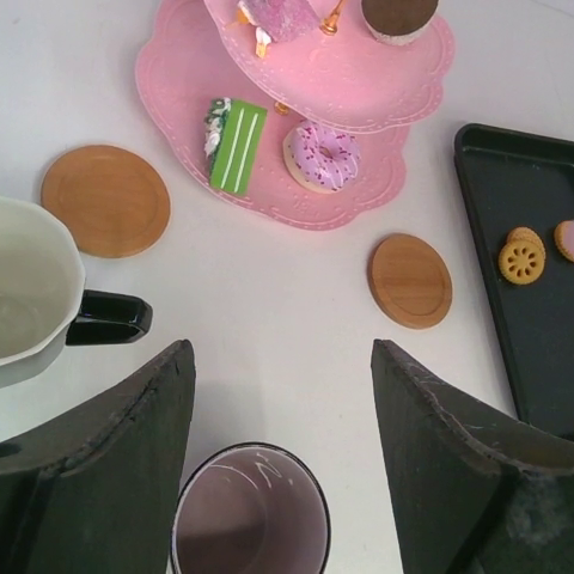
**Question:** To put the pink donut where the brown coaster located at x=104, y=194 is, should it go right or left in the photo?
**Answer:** left

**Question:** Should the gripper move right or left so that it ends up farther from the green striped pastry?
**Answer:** right

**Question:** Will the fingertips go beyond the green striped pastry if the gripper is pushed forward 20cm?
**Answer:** No

